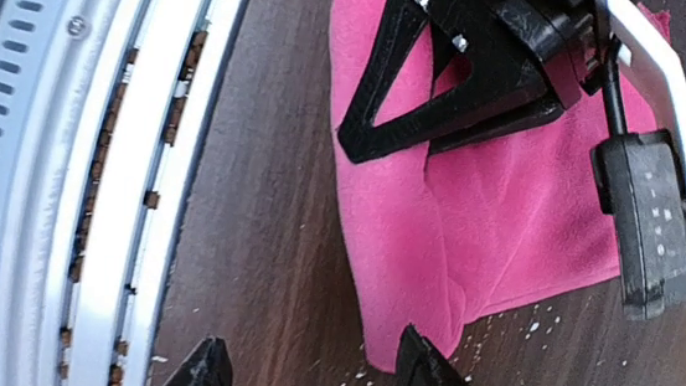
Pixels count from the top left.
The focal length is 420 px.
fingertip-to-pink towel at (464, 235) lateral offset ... right by 6 cm
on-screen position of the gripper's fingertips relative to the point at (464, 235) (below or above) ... below
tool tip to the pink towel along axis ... 7 cm
